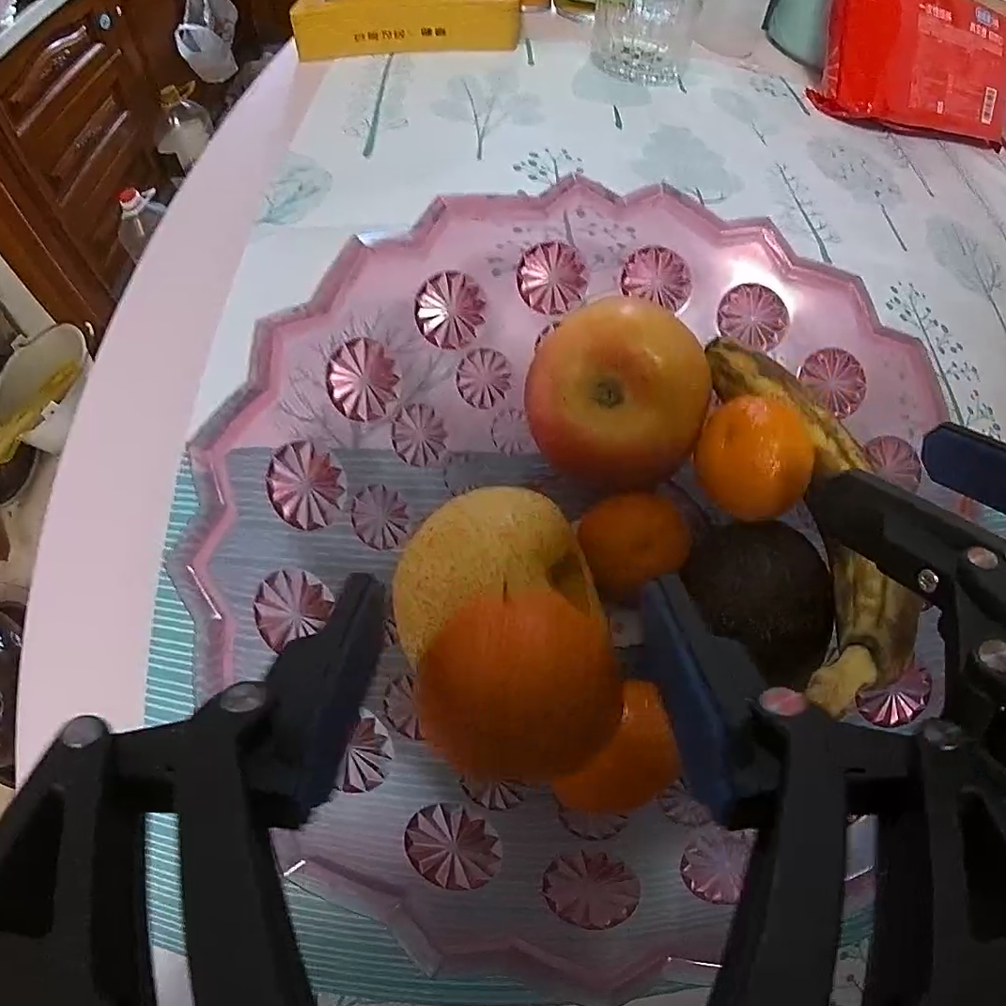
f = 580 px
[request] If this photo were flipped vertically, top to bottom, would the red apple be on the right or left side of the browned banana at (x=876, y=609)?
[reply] left
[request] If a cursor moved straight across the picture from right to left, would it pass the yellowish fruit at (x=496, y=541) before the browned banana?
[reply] no
